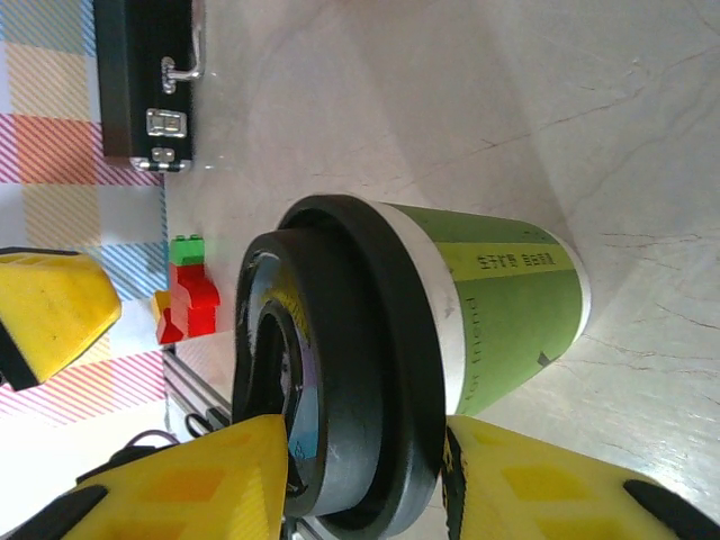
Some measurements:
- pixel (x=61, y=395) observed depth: 63.1 cm
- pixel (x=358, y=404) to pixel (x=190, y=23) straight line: 51.6 cm
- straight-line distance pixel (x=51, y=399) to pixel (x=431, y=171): 65.6 cm
